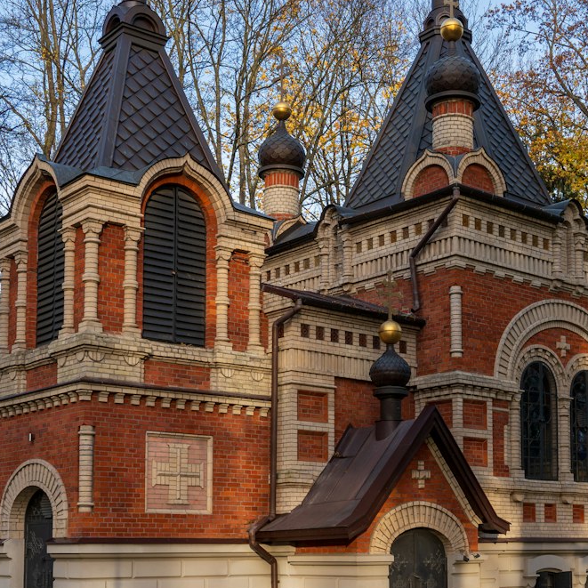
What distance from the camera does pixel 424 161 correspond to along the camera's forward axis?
16147mm

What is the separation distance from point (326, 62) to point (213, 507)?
14614 millimetres

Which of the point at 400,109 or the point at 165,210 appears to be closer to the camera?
the point at 165,210

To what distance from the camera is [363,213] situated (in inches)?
668

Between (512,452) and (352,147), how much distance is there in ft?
39.2

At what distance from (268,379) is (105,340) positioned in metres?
2.46

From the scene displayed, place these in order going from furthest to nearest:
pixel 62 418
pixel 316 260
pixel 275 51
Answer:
pixel 275 51 → pixel 316 260 → pixel 62 418

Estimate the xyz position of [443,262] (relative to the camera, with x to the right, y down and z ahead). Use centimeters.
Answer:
(211, -44, 1531)

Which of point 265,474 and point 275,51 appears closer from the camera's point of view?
point 265,474

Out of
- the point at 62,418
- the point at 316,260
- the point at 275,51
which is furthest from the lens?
the point at 275,51

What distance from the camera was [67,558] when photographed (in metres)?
12.8

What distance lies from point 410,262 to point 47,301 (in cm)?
510

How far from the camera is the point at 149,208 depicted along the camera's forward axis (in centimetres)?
1422

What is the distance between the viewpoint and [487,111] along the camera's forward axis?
1869 centimetres

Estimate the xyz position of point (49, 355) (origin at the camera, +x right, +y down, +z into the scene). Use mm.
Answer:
(-3074, 771, 13885)

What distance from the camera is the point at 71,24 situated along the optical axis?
22.6 metres

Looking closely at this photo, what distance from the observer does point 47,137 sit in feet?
69.8

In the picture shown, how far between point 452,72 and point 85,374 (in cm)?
744

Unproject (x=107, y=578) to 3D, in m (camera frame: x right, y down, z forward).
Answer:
(-2.16, 3.30, 12.79)

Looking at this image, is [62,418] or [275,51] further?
[275,51]

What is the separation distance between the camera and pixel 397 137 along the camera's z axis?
18.6 meters

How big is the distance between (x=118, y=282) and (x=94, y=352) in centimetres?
98

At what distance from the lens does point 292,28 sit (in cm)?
2501
